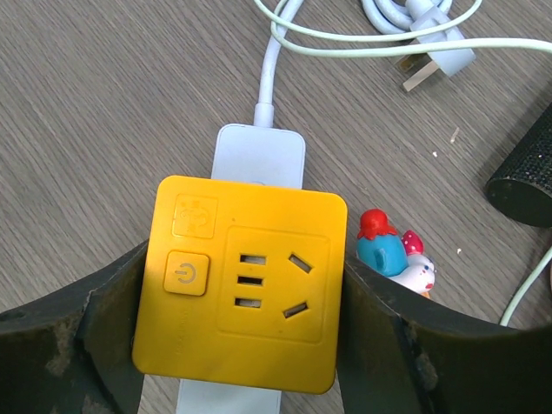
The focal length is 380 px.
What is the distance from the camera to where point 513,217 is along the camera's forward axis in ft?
0.704

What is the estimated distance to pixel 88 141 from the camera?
0.660 ft

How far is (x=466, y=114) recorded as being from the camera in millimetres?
230

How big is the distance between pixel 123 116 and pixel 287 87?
0.095 m

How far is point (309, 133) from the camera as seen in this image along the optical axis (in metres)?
0.216

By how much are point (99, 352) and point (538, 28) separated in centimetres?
30.1

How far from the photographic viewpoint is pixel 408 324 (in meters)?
0.073

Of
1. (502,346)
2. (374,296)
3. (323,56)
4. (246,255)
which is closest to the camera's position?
(502,346)

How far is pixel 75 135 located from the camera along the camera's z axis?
0.201m

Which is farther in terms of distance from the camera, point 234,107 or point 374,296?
point 234,107

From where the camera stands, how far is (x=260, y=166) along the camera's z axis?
181 mm

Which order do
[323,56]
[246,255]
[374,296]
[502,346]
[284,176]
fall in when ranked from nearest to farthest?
[502,346], [374,296], [246,255], [284,176], [323,56]

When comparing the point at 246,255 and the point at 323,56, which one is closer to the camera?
the point at 246,255

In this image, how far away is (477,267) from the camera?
0.211m

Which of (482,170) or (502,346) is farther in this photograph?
(482,170)

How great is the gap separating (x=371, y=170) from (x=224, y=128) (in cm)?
8.7

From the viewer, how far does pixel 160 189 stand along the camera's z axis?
114 millimetres

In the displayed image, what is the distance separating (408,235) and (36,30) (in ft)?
0.788

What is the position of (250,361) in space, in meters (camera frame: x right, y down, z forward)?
(-0.007, 0.044, 0.106)

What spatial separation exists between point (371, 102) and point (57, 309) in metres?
0.198

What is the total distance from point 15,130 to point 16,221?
0.051 meters

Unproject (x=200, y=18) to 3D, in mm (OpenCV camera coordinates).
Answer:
(-46, -114, 224)

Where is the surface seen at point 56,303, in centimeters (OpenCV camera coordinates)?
(-4.9, 2.2, 8.0)
